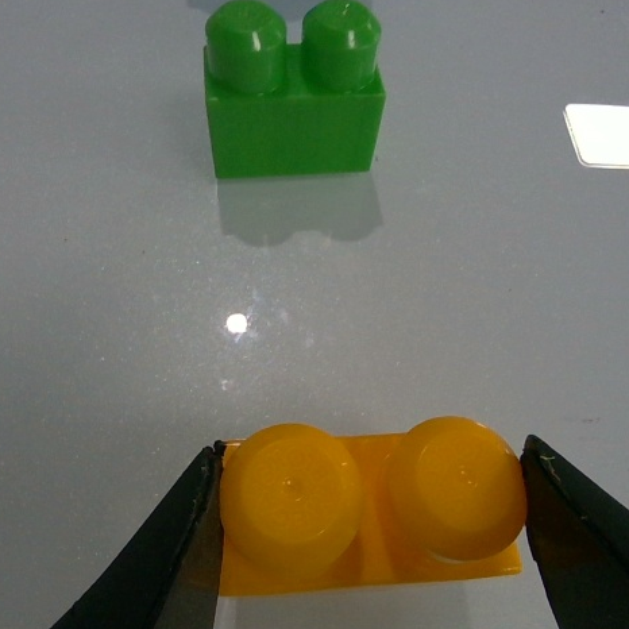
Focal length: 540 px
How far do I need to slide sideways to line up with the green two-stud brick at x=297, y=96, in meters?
0.012 m to the left
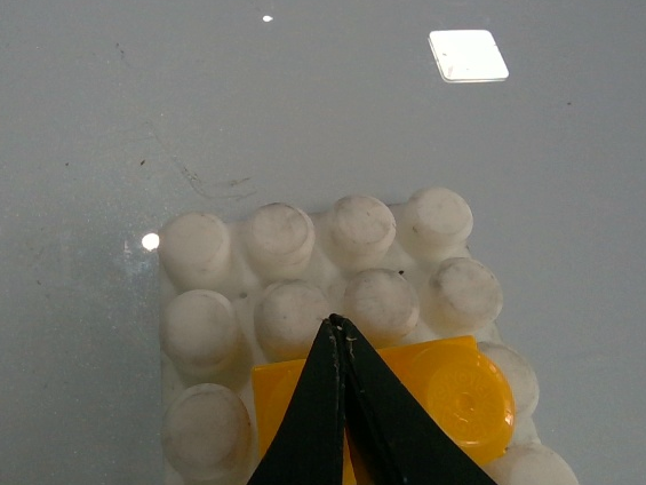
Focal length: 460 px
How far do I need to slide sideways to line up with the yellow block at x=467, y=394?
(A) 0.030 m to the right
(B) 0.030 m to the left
(A) 0.030 m to the right
